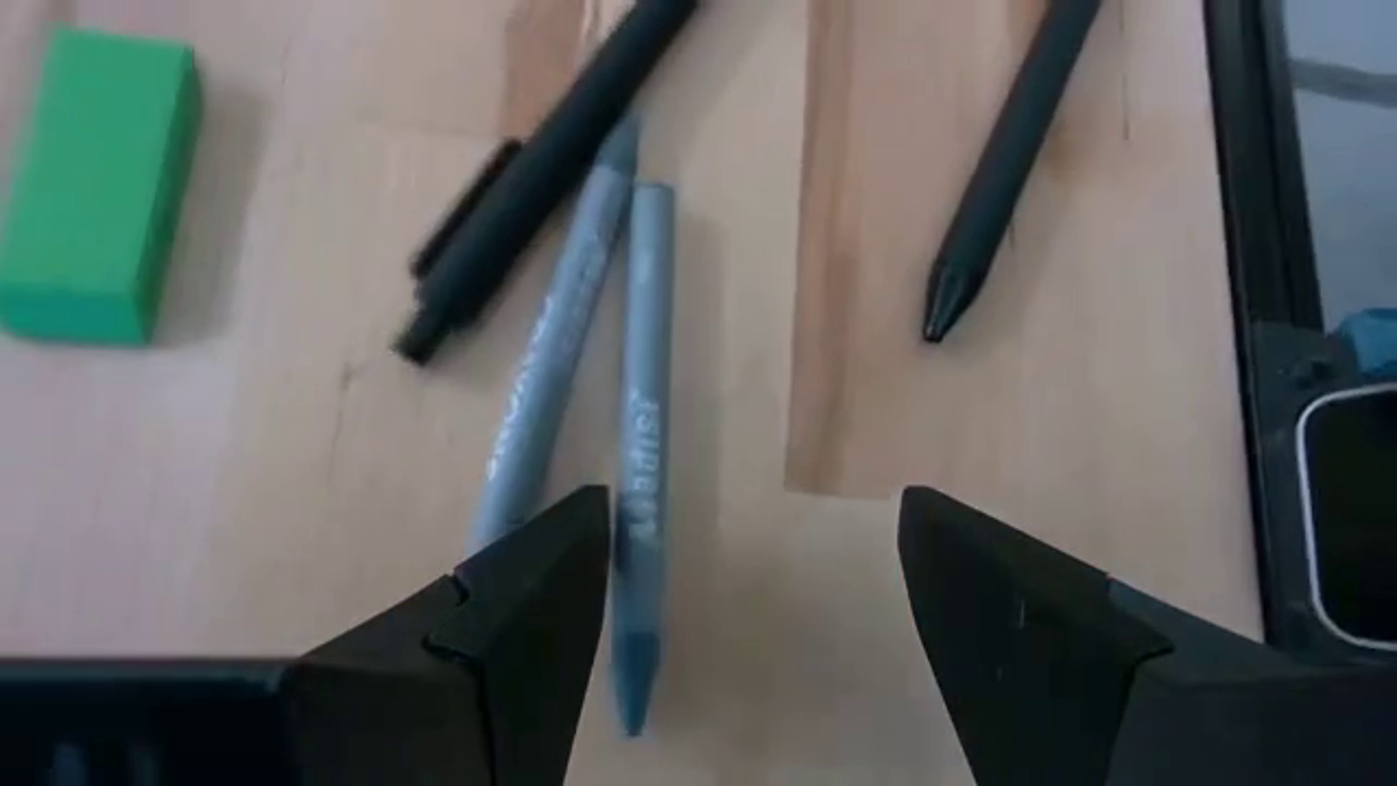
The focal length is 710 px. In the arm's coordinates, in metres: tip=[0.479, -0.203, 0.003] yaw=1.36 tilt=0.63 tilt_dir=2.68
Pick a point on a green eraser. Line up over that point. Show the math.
Green eraser: pixel (110, 140)
Going straight down, the gripper lands at: (752, 528)
Error right in the picture ≈ -0.105 m
Error up in the picture ≈ 0.058 m
Picture right, in the arm's axes = (cos(yaw), sin(yaw)) = (cos(1.36), sin(1.36)) = (0.209, 0.978)
Picture up, in the arm's axes = (-sin(yaw), cos(yaw)) = (-0.978, 0.209)
Move = error right × picture right + error up × picture up = -0.105 × (0.209, 0.978) + 0.058 × (-0.978, 0.209) = (-0.079, -0.091) m
New position = tip + move = (0.479, -0.203) + (-0.079, -0.091) = (0.400, -0.294) m
Length of the move = √((-0.079)² + (-0.091)²) = 0.121 m
Already lined up (within 0.02 m)? 0.121 ≥ 0.02, so no
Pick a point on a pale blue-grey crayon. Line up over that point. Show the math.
Pale blue-grey crayon: pixel (638, 590)
Going straight down, the gripper lands at: (752, 528)
Error right in the picture ≈ -0.020 m
Error up in the picture ≈ -0.009 m
Picture right, in the arm's axes = (cos(yaw), sin(yaw)) = (cos(1.36), sin(1.36)) = (0.209, 0.978)
Picture up, in the arm's axes = (-sin(yaw), cos(yaw)) = (-0.978, 0.209)
Move = error right × picture right + error up × picture up = -0.020 × (0.209, 0.978) + (-0.009) × (-0.978, 0.209) = (0.005, -0.021) m
New position = tip + move = (0.479, -0.203) + (0.005, -0.021) = (0.484, -0.224) m
Length of the move = √(0.005² + (-0.021)²) = 0.022 m
Already lined up (within 0.02 m)? 0.022 ≥ 0.02, so no
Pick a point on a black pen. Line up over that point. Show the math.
Black pen: pixel (983, 219)
Going straight down, the gripper lands at: (752, 528)
Error right in the picture ≈ 0.044 m
Error up in the picture ≈ 0.057 m
Picture right, in the arm's axes = (cos(yaw), sin(yaw)) = (cos(1.36), sin(1.36)) = (0.209, 0.978)
Picture up, in the arm's axes = (-sin(yaw), cos(yaw)) = (-0.978, 0.209)
Move = error right × picture right + error up × picture up = 0.044 × (0.209, 0.978) + 0.057 × (-0.978, 0.209) = (-0.047, 0.055) m
New position = tip + move = (0.479, -0.203) + (-0.047, 0.055) = (0.432, -0.148) m
Length of the move = √((-0.047)² + 0.055²) = 0.072 m
Already lined up (within 0.02 m)? 0.072 ≥ 0.02, so no
